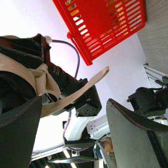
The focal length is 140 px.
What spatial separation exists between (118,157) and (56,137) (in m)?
0.846

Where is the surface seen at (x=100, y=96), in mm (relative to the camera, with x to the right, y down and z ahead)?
(92, 71, 788)

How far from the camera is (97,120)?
0.497 metres

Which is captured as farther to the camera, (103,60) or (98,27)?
(103,60)

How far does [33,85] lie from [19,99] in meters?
0.027

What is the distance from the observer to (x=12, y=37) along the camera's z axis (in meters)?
0.199

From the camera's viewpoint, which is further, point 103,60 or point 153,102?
point 103,60

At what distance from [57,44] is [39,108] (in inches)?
24.97

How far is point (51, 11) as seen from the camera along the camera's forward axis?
0.669 metres

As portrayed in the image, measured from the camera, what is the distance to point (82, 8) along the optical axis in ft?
1.199

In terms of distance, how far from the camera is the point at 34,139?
120mm

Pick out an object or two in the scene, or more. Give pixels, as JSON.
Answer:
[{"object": "purple cable", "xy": [78, 57]}]

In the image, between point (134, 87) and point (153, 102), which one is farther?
point (134, 87)

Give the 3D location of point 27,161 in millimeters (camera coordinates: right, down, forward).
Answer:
(-44, 60, 103)

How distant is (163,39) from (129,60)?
0.315 meters

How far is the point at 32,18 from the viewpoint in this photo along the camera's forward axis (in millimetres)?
683

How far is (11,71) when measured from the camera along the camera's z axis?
0.142 metres

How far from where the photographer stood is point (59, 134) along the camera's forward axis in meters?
0.868
